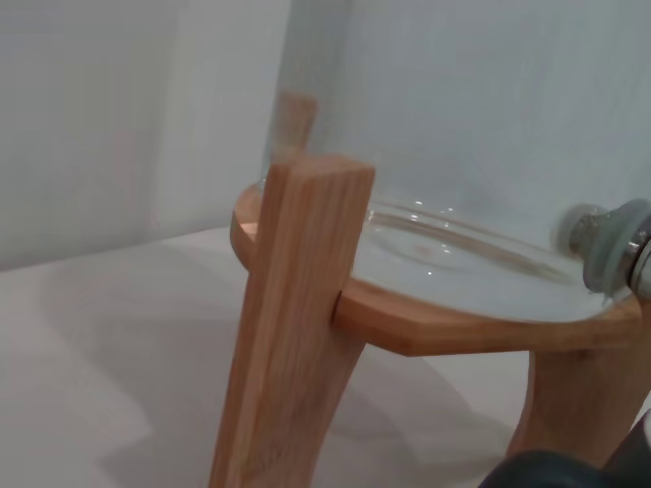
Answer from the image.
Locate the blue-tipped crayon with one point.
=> No blue-tipped crayon in this image
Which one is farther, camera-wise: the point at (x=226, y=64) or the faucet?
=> The point at (x=226, y=64)
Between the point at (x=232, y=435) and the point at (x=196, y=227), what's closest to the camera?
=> The point at (x=232, y=435)
